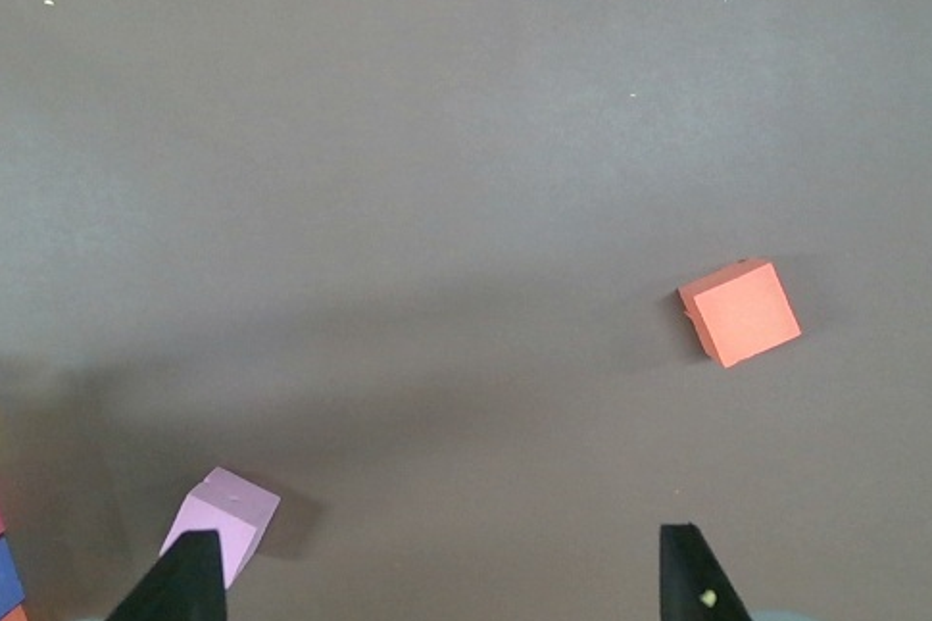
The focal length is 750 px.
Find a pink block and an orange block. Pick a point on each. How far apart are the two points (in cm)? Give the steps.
Pink block: pixel (229, 504), depth: about 59.3 cm
Orange block: pixel (738, 306), depth: about 54.2 cm
Difference across the image: about 42.2 cm
Depth difference = 59.3 - 54.2 = 5.1 cm
Straight-line distance = sqrt(difference across the image^2 + depth difference^2) = sqrt(42.2^2 + 5.1^2) = 42.5 cm
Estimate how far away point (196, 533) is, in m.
0.156
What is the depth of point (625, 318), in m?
0.607
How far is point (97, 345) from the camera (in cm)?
63.5
